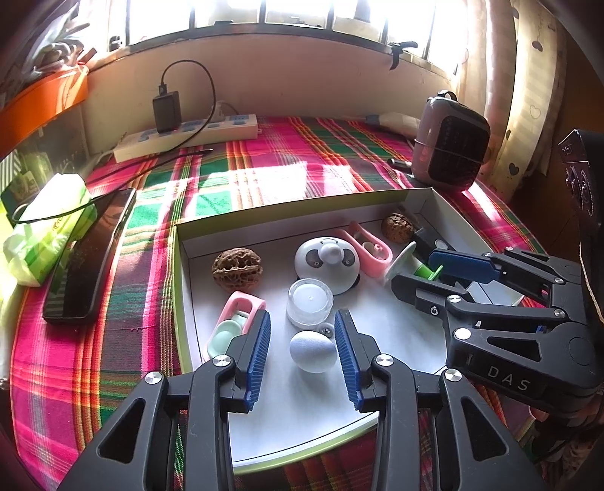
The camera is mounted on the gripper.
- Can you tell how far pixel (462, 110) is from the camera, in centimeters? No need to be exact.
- 20cm
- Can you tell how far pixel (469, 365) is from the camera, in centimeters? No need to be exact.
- 7cm
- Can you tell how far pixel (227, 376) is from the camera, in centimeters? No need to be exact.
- 7cm
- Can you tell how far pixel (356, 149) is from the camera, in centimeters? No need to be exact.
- 35cm
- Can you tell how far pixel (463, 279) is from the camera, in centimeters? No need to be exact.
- 15cm
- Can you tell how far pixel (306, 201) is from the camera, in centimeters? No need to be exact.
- 17cm
